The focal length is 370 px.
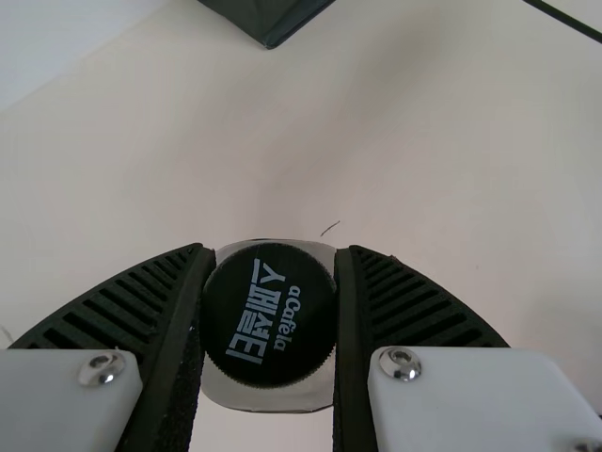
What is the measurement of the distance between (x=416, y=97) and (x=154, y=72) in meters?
0.278

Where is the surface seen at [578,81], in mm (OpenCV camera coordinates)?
(312, -156, 408)

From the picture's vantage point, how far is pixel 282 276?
0.101 m

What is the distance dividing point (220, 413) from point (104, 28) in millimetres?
392

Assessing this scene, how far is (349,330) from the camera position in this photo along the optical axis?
0.085m

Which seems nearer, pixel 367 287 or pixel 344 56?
pixel 367 287

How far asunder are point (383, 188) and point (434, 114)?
0.107 metres

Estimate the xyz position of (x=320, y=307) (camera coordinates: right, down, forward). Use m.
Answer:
(0.005, 0.024, 0.100)

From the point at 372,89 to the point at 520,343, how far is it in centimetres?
27.8

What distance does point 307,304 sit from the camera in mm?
99

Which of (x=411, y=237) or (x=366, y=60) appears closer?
(x=411, y=237)

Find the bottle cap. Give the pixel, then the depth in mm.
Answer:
(268, 316), 97 mm

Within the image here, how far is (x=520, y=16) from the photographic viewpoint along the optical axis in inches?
17.34

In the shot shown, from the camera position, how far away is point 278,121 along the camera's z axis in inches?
14.58

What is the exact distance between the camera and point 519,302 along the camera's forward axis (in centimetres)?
31.4

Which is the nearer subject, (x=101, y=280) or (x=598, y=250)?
(x=101, y=280)

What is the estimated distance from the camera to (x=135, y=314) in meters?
0.088

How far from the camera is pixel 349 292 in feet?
0.322
